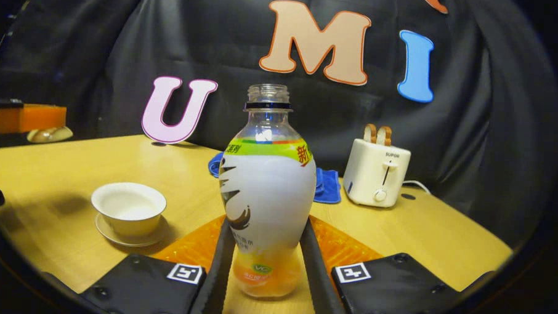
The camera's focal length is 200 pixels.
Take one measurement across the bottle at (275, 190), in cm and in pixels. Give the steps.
Real span ≈ 5.2 cm
Endpoints: (220, 190), (314, 190)
Span in pixels = 314 - 220 = 94 px
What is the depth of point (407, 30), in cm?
52.0
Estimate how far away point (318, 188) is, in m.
0.47
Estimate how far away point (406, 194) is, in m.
0.51
